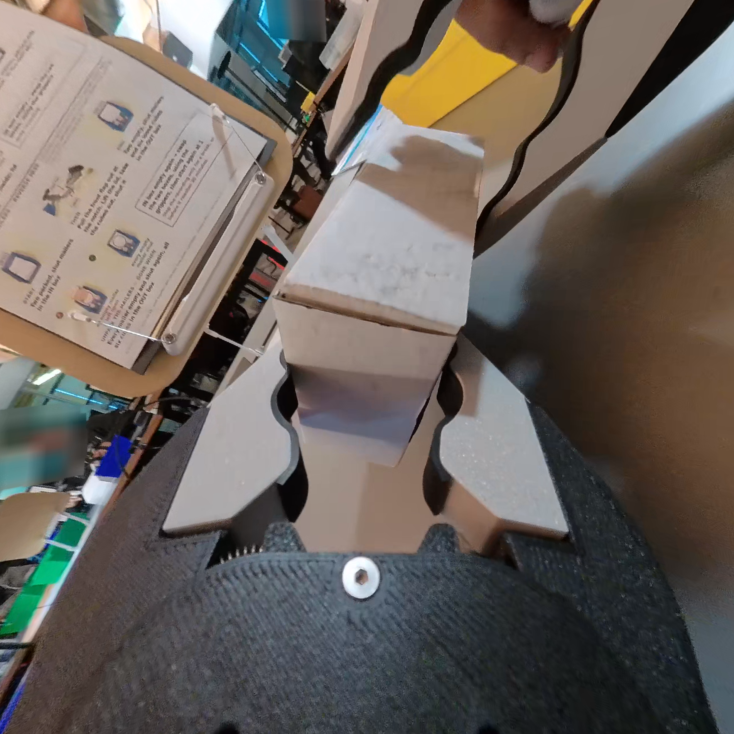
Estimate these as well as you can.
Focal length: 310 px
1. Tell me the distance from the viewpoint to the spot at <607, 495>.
Approximately 6.7 centimetres.
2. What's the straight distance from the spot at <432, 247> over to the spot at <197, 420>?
It comes to 8.7 centimetres.
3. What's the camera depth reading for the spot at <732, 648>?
It's 8.3 centimetres away.
